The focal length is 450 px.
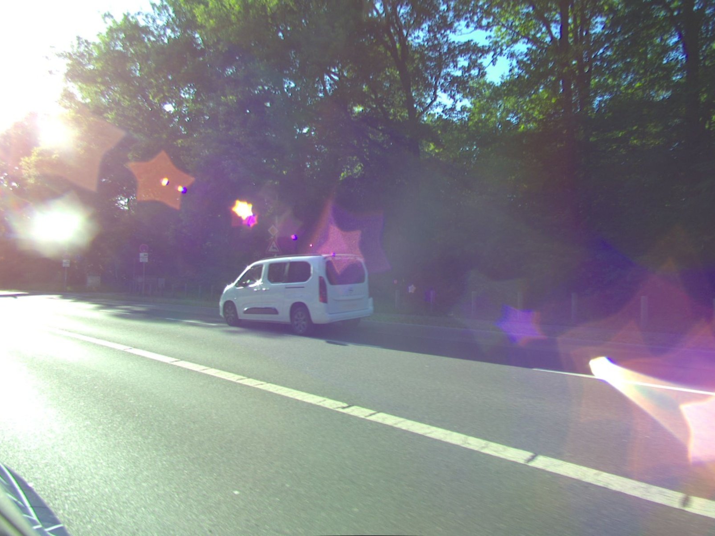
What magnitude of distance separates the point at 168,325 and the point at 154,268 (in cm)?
3986

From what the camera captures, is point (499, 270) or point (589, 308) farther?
point (499, 270)

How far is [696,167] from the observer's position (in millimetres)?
12990

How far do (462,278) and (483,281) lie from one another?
1802 millimetres

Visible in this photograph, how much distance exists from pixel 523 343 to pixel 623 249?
8.50 meters

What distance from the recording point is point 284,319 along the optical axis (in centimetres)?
1050

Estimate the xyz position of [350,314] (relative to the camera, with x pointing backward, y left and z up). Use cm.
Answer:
(-920, 14, -94)

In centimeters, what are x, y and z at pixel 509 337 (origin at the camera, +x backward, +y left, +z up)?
(-908, -314, -140)

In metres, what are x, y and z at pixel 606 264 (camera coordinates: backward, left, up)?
(-15.70, -8.94, 0.11)

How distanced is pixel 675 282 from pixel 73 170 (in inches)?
1320

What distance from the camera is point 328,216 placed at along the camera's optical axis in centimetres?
3602

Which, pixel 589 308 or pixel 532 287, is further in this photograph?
pixel 532 287

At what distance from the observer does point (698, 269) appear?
517 inches

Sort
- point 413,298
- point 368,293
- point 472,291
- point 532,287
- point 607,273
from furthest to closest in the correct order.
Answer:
1. point 472,291
2. point 532,287
3. point 607,273
4. point 413,298
5. point 368,293

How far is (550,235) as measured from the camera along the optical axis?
15244 mm

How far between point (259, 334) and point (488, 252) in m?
9.25

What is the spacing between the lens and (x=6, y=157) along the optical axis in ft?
163

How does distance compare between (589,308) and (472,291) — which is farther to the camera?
(472,291)

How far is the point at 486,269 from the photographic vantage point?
16559mm

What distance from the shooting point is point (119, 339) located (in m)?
10.3

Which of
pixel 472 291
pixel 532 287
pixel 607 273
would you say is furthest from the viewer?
pixel 472 291

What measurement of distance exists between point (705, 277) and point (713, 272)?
0.34 metres

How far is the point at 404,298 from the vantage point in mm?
9709
